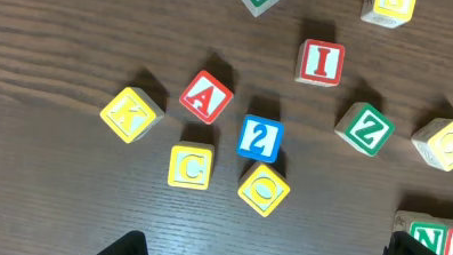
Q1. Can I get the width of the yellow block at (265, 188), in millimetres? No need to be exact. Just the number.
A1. 32

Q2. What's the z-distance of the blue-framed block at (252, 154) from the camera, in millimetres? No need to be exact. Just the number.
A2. 274

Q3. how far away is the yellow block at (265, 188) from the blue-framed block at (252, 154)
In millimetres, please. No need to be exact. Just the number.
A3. 27

